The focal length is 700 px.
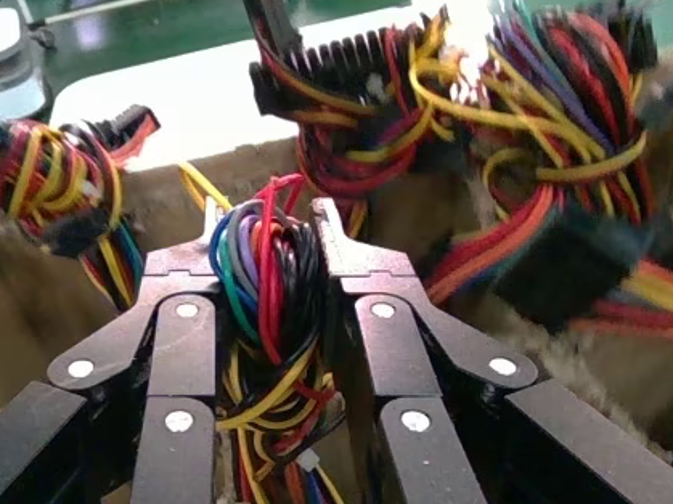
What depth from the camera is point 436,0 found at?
2740 millimetres

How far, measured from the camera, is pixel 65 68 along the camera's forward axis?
2728mm

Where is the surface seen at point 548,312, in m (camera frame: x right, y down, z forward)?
(0.056, 0.016, 0.201)

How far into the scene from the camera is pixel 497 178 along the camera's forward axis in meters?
0.252

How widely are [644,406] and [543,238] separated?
0.264ft

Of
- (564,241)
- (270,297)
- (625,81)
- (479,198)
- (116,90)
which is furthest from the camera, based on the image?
(116,90)

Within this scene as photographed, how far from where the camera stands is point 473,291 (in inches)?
9.27

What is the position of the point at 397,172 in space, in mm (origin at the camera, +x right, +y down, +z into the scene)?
(20, -28, 246)

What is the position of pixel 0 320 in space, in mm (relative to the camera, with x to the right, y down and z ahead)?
(-126, 26, 248)

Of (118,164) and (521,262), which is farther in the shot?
(118,164)

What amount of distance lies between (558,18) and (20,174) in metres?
0.170

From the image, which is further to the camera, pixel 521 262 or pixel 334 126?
pixel 334 126

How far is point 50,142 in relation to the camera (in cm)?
22.4

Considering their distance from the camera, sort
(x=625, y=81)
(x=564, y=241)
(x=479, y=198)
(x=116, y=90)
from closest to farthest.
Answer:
(x=564, y=241), (x=625, y=81), (x=479, y=198), (x=116, y=90)

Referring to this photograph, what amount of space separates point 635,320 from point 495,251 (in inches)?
1.87

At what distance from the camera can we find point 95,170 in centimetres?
23.4

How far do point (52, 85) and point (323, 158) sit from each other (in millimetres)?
2703

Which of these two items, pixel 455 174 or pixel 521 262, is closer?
pixel 521 262

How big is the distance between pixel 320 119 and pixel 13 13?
2.460 metres

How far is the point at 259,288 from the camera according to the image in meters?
0.131

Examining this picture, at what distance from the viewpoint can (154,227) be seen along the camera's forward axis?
0.850ft

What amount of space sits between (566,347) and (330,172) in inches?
3.78

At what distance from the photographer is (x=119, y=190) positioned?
0.238 meters
